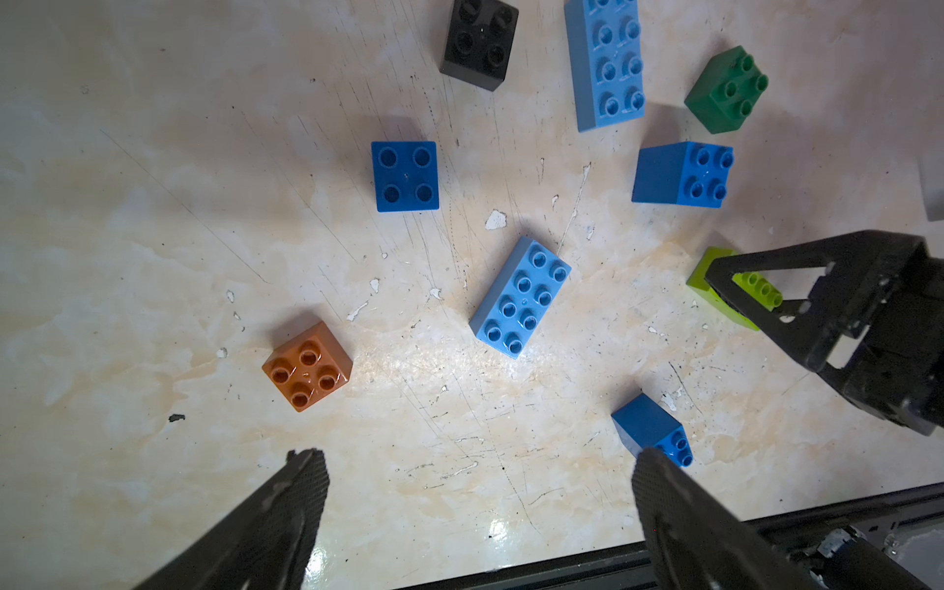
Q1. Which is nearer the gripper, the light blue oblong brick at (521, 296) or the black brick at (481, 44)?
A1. the light blue oblong brick

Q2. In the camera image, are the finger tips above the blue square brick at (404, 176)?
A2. no

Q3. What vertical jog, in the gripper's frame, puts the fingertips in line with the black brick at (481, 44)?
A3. up: 4.4in

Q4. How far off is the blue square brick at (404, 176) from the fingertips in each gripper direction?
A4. left: 1.4in, up: 2.3in and forward: 4.1in

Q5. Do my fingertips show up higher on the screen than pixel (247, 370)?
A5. no

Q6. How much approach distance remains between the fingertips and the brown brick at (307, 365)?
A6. 2.8in

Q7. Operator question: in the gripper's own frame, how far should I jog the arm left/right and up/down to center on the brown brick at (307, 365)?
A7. left: 3.4in and down: 0.9in

